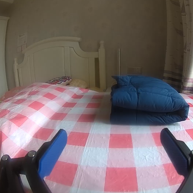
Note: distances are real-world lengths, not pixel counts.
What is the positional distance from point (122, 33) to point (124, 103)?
1162 millimetres

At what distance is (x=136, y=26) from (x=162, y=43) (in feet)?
1.22

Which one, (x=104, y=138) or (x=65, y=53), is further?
(x=65, y=53)

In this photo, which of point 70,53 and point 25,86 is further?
point 25,86

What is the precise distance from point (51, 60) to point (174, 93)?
1.45 m

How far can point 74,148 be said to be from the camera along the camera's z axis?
0.25 m

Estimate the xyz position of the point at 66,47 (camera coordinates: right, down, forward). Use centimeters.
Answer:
(-39.3, -60.2, 128.8)

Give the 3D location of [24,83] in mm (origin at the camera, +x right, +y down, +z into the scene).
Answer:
(-1189, -220, 1579)

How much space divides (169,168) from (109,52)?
127.9cm

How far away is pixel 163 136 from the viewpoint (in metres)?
0.09

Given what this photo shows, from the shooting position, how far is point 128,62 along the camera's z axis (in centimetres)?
124.5

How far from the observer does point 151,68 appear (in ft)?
3.96

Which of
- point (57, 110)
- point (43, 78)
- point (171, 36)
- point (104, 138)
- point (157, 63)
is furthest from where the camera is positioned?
point (43, 78)

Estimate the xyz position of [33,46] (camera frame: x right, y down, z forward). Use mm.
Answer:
(-959, -723, 1347)

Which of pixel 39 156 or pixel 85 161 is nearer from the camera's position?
pixel 39 156

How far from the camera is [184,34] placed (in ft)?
2.15

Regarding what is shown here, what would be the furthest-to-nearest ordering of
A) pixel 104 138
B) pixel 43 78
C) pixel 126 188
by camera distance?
pixel 43 78 → pixel 104 138 → pixel 126 188

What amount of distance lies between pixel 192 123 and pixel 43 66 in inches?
64.76

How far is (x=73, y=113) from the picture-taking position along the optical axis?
42.7cm

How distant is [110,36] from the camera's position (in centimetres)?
118.7

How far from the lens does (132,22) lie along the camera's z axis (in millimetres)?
1080

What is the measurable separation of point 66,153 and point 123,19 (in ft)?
4.59

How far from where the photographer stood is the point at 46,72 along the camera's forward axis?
144.0 centimetres
